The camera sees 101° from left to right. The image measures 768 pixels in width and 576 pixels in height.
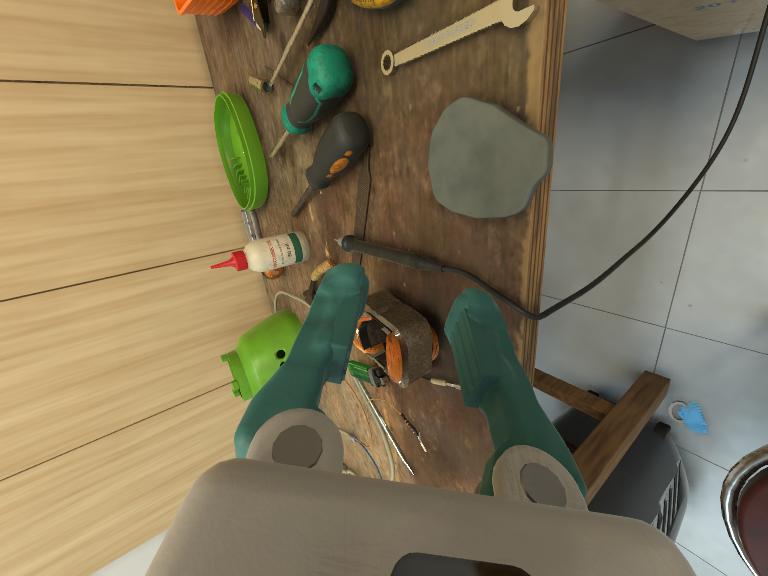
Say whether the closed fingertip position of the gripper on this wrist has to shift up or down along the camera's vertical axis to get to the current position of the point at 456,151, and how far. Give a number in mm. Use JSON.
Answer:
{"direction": "up", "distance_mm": 84}

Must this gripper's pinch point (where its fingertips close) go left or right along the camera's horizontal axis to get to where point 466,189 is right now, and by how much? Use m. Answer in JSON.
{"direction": "right", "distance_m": 0.039}

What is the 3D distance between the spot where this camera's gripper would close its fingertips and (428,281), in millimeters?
129

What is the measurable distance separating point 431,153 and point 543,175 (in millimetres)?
74

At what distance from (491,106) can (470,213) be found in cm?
5.5

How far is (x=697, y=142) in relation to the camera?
0.590m

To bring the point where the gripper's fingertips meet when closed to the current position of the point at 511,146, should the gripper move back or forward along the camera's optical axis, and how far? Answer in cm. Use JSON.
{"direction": "forward", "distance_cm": 3.3}

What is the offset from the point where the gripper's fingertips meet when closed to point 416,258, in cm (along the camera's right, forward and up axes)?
(1.5, 11.4, 2.7)

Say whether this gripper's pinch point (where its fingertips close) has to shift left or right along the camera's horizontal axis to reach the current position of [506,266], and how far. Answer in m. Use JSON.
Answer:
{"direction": "right", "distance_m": 0.063}

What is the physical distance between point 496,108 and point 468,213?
55mm

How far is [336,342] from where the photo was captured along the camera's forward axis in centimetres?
8.6

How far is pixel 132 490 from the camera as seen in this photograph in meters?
0.679

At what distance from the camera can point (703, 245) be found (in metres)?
0.625

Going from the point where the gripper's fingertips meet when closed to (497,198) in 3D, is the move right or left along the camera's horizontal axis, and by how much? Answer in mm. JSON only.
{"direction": "right", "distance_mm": 52}

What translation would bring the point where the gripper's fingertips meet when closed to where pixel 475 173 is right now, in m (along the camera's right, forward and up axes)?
(0.042, 0.054, 0.069)

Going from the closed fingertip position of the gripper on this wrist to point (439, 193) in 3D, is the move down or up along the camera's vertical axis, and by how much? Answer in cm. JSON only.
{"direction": "up", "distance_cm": 6.6}

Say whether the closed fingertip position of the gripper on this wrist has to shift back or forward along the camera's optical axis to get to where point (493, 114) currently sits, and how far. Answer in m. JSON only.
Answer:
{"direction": "forward", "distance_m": 0.035}

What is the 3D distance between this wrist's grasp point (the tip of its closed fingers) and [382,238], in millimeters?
168

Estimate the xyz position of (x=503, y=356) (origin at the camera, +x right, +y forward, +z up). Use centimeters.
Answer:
(3.7, 9.8, -2.1)

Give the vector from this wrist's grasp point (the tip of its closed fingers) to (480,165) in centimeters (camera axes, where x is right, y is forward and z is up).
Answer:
(4.3, 5.0, 7.2)
